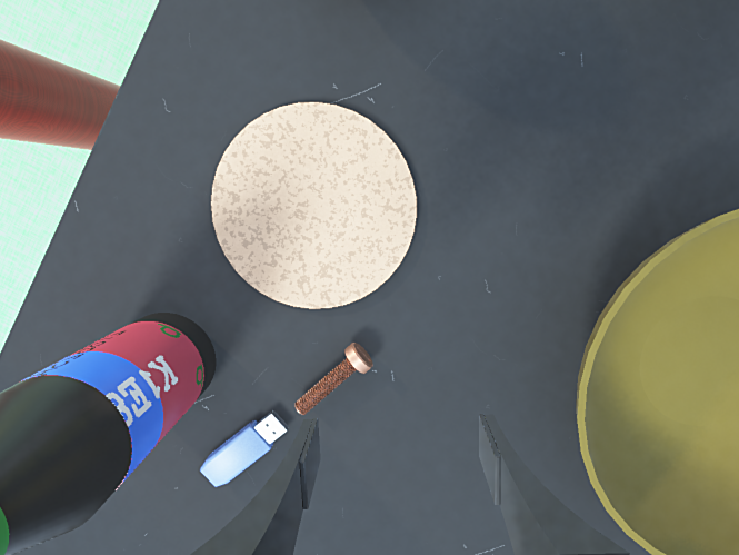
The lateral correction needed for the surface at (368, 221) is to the left.
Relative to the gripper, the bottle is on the left.
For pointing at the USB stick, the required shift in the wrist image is down.
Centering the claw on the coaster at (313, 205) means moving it 0.04 meters left and 0.06 meters up.
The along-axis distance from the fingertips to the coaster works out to 0.09 meters.
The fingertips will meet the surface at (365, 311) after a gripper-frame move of 0.02 meters left, 0.01 meters up and 0.09 meters forward.
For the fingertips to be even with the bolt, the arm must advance 0.08 meters.
